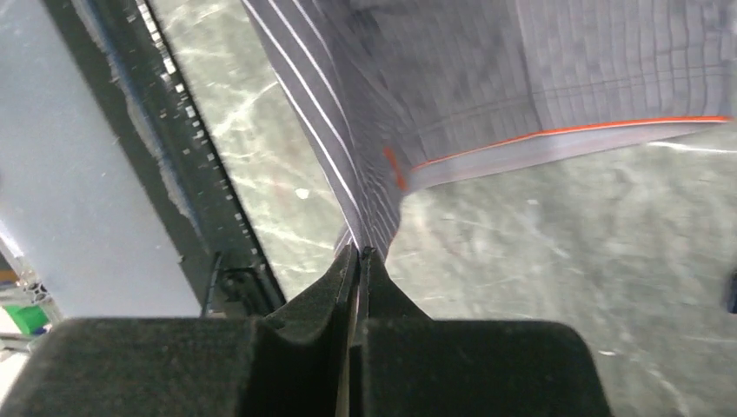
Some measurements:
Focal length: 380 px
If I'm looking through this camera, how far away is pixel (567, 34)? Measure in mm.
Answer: 205
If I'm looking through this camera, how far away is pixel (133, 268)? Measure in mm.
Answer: 478
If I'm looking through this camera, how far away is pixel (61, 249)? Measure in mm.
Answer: 540
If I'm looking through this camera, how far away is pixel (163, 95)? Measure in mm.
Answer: 340
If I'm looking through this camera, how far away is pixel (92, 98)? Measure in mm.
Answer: 375
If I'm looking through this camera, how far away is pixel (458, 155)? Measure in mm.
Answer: 256
